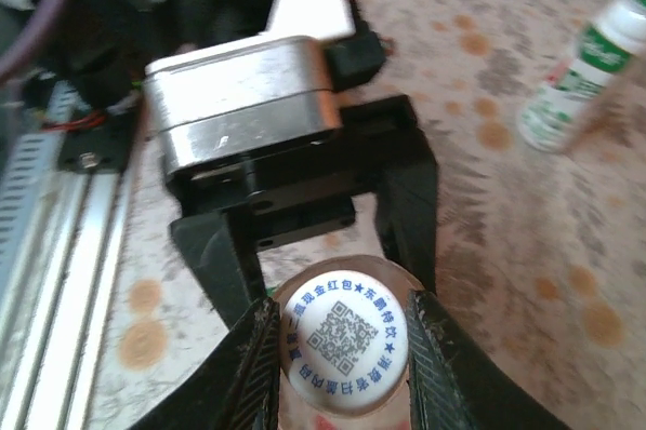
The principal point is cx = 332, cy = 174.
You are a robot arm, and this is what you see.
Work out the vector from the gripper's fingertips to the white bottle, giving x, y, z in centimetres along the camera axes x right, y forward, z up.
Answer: [23.4, 23.7, 15.0]
